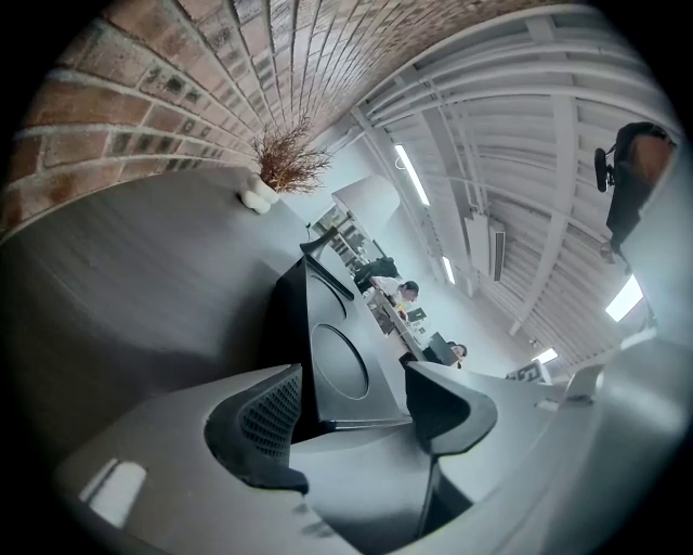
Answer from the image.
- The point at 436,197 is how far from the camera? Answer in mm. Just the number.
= 2808
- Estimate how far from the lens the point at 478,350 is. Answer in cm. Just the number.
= 326
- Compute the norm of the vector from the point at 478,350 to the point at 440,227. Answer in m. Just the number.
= 3.19
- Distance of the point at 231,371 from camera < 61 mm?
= no
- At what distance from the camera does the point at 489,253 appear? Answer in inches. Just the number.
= 94
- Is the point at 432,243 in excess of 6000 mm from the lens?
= no
